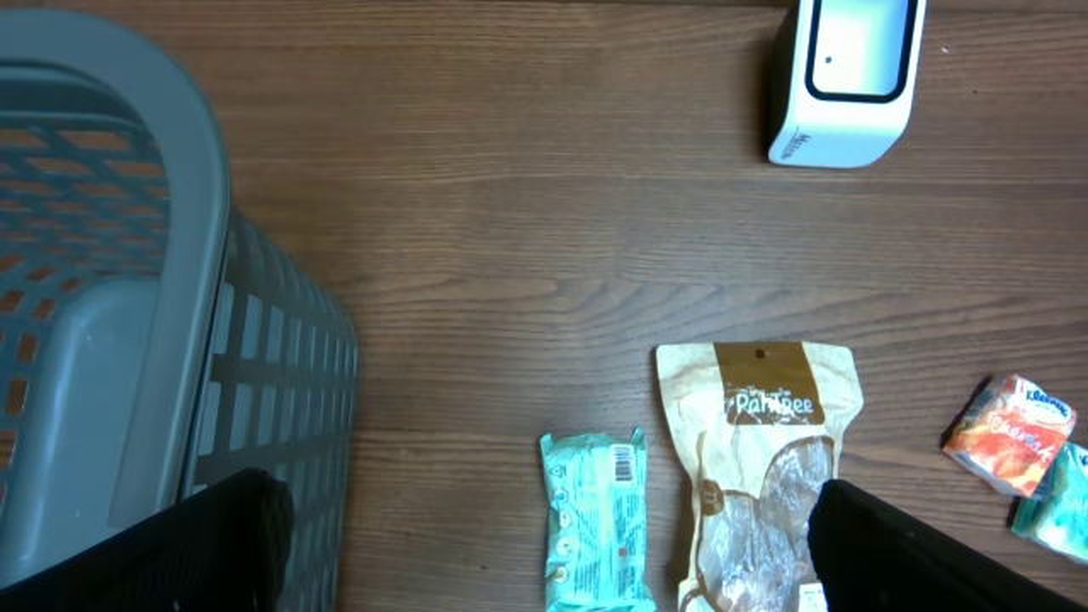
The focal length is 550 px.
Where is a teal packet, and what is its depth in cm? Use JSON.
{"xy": [595, 464], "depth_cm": 39.6}
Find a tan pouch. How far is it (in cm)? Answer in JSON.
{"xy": [760, 398], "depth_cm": 39.1}
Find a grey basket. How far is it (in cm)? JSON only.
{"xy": [179, 354], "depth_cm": 13.1}
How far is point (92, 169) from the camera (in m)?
0.238
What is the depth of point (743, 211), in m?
0.450
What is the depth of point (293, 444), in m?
0.274
